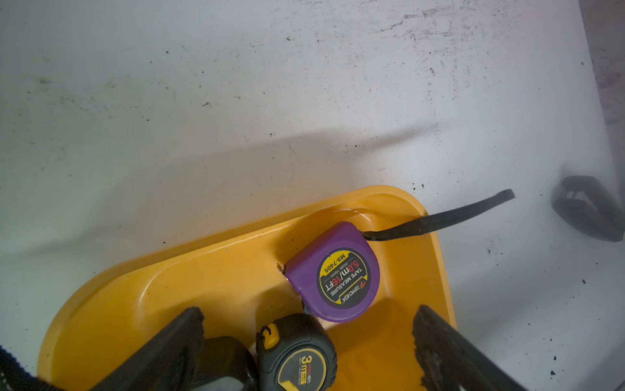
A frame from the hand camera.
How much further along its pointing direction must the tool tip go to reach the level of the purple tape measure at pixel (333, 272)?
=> 2.7 in
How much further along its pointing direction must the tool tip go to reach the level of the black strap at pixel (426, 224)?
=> 2.8 in
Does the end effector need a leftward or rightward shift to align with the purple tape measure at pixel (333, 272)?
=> Right
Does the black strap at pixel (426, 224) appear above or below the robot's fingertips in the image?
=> Above
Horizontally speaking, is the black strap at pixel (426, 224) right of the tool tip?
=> Yes
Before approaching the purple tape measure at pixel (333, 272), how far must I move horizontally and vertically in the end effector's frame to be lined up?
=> 0.8 in to the right / 1.8 in down
